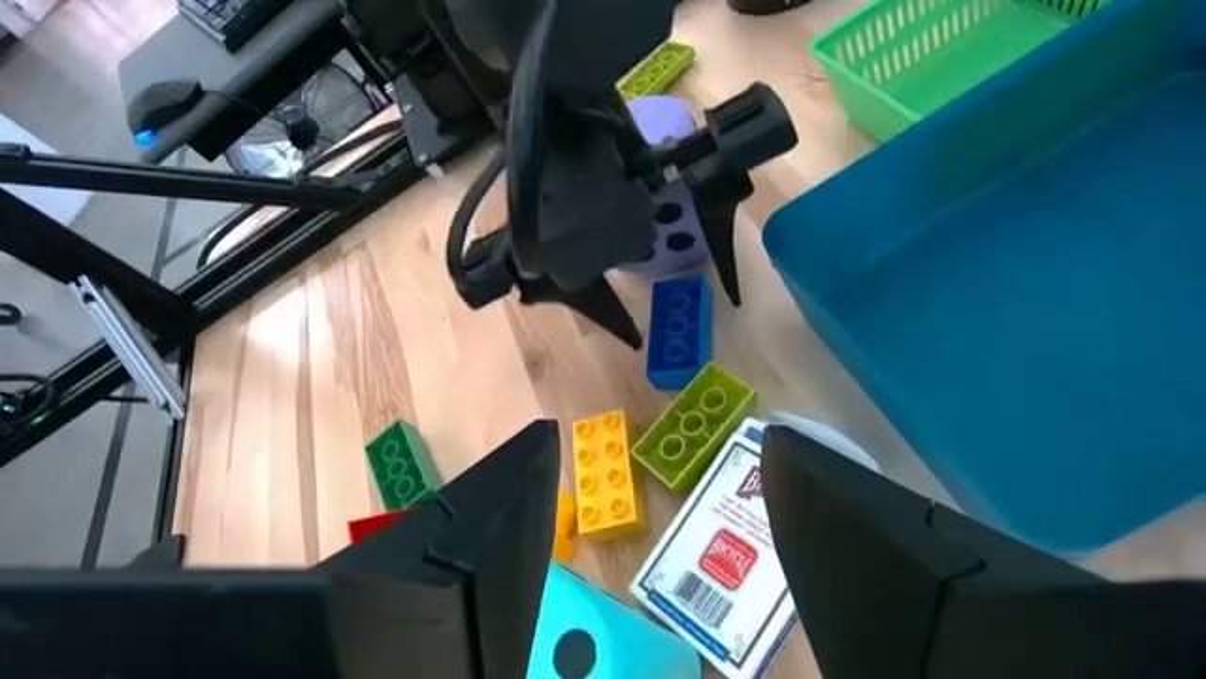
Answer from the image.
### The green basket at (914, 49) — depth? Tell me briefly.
The distance between the lens and the green basket at (914, 49) is 15.3 in.

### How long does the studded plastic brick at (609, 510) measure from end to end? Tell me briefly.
The length of the studded plastic brick at (609, 510) is about 2.6 in.

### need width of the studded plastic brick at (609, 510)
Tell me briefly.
The studded plastic brick at (609, 510) measures 1.2 in across.

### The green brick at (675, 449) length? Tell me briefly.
The length of the green brick at (675, 449) is about 2.5 in.

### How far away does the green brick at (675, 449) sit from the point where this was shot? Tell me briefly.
From the lens, the green brick at (675, 449) is about 12.4 in away.

